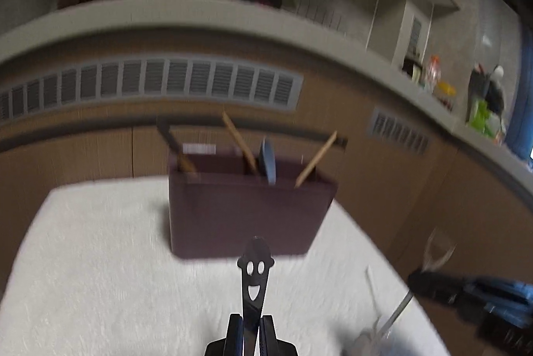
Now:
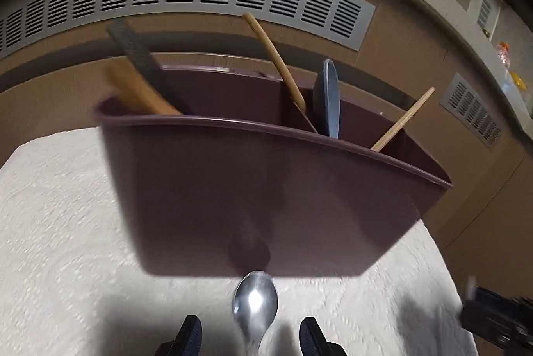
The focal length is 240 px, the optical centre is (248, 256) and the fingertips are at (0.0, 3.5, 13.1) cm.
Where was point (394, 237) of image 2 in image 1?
[313, 235]
